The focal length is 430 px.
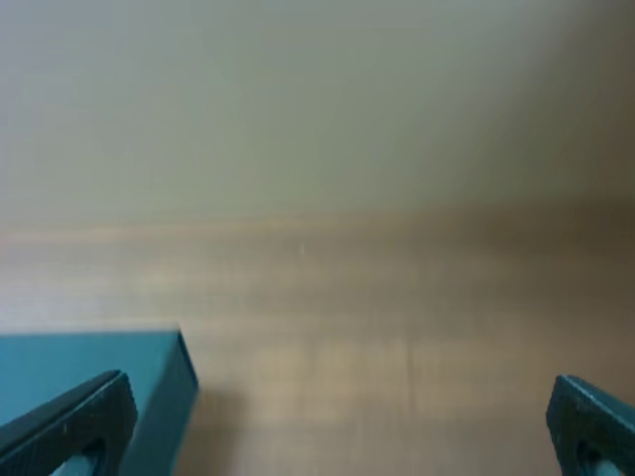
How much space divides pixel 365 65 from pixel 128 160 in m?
0.389

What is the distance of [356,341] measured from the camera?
0.478 meters

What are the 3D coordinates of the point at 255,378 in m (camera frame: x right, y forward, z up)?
(-0.063, 0.448, -0.146)

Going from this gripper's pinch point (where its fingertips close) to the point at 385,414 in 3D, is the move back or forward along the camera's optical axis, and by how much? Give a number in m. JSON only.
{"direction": "forward", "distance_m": 0.303}

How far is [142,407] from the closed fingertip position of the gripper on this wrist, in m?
0.290

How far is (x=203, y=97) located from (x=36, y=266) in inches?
13.92

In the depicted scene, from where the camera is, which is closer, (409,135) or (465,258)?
(465,258)

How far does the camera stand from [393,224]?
0.681m

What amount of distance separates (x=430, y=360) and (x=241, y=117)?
0.428 m

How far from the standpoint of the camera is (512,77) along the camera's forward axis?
0.591 meters

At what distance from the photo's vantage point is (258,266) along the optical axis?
612 mm

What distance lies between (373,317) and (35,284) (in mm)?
475

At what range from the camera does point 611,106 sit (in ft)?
1.994

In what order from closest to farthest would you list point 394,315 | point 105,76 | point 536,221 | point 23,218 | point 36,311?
point 394,315
point 36,311
point 105,76
point 536,221
point 23,218

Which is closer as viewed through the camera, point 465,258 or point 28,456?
point 28,456

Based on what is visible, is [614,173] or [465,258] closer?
[465,258]

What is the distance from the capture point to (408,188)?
0.693m

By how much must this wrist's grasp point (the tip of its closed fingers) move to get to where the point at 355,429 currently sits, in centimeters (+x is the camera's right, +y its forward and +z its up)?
(2.9, 29.4, -14.0)

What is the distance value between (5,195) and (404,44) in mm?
669

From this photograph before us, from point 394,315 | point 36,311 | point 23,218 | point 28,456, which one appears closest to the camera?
point 28,456

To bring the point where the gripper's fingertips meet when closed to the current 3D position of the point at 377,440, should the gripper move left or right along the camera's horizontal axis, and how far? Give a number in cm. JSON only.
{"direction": "right", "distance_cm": 4.8}

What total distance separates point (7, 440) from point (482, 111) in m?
0.662

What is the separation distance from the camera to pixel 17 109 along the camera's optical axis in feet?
2.104

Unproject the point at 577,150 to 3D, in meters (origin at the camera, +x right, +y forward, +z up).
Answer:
(0.409, 0.647, 0.138)

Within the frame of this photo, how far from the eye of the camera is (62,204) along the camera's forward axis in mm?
728

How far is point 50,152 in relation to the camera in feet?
2.224

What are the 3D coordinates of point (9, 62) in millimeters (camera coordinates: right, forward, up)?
(-419, 606, 240)
